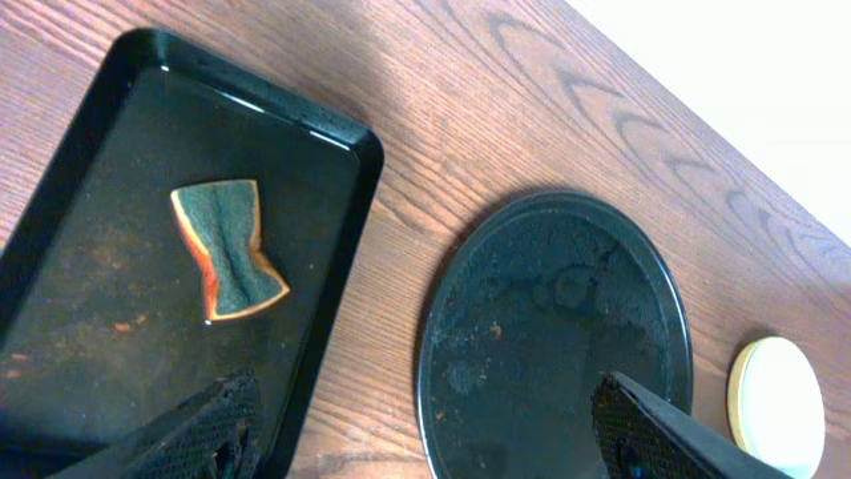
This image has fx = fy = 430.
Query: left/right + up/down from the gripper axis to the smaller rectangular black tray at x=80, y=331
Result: left 218 millimetres, down 97 millimetres
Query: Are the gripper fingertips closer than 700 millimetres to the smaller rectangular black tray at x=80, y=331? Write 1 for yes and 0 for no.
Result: 1
